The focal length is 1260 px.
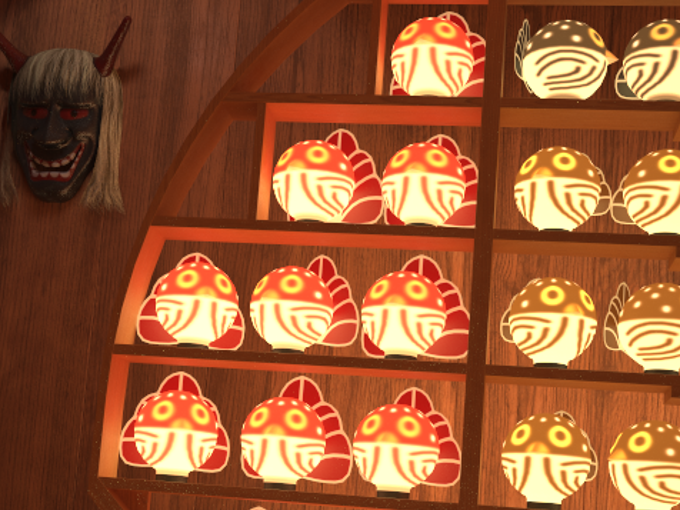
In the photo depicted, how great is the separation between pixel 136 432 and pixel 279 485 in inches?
10.0

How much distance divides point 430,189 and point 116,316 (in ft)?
1.83

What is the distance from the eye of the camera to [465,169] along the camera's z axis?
2.18 m

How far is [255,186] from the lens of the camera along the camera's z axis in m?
2.11

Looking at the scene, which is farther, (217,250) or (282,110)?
(217,250)

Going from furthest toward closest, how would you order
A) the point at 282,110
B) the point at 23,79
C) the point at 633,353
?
the point at 23,79 → the point at 282,110 → the point at 633,353

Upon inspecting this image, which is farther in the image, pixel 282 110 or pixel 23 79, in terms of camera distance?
pixel 23 79

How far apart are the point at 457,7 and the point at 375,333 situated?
1028mm

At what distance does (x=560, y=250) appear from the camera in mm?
2080

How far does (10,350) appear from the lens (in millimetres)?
2757

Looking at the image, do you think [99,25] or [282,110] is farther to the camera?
[99,25]

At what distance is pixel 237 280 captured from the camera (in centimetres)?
273

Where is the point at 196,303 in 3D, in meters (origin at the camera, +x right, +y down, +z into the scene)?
(-0.24, 0.08, 2.07)

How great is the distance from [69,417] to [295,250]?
0.61 m

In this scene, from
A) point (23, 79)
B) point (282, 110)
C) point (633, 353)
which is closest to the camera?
point (633, 353)

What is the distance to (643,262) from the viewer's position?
8.62ft

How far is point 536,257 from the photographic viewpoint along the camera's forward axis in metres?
2.66

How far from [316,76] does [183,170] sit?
2.39 ft

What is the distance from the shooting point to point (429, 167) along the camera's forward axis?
2066mm

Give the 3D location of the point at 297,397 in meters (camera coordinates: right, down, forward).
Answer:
(-0.07, 0.24, 2.14)

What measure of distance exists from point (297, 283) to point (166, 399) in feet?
0.94

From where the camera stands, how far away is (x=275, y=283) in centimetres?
206

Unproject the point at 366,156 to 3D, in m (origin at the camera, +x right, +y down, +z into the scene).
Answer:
(0.04, -0.17, 2.20)
